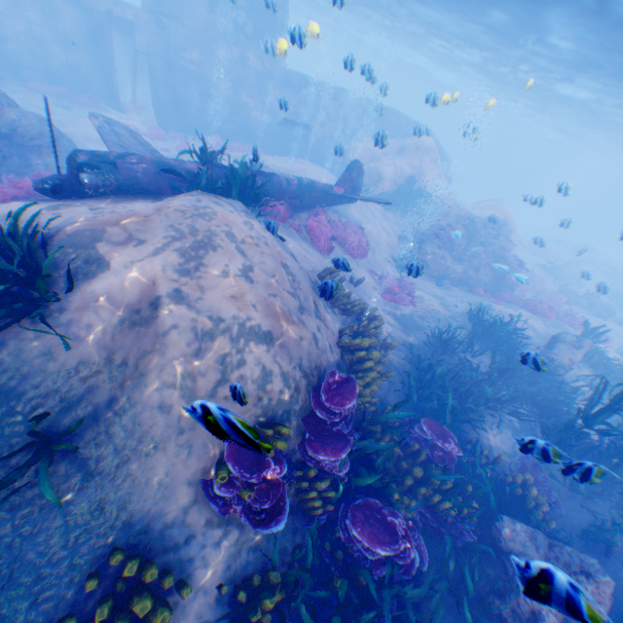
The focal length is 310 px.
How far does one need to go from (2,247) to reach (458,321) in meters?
14.2

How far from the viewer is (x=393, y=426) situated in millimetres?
6742

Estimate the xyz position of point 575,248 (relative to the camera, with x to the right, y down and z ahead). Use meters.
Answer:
(31.82, -7.56, 37.50)

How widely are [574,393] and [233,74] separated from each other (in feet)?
92.7

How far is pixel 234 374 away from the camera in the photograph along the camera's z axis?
16.1ft

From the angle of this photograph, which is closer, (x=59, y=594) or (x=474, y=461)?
(x=59, y=594)

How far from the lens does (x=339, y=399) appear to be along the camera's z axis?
5.58 metres

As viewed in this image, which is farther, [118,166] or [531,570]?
[118,166]

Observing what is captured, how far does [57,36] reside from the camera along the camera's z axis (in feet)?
65.3

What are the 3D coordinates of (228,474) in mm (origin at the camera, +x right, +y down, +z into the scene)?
(-1109, 2173, 4152)

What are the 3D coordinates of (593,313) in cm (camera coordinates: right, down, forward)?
(2103, 18, 2325)

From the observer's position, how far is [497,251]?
63.9ft

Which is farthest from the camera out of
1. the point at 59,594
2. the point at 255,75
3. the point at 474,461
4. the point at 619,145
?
the point at 619,145

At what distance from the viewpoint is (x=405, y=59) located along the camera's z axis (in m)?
42.8

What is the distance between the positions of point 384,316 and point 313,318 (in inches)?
241

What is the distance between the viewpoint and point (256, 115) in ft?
79.5

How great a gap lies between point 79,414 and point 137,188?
5.38 m

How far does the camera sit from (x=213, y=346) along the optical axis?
189 inches

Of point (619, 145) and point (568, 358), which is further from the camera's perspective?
point (619, 145)

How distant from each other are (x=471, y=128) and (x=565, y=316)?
43.4 feet

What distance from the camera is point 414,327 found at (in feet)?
40.7

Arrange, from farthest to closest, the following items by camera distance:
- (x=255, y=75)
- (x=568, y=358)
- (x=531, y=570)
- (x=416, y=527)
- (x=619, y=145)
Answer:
(x=619, y=145) > (x=255, y=75) > (x=568, y=358) > (x=416, y=527) > (x=531, y=570)

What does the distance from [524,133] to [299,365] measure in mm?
84505
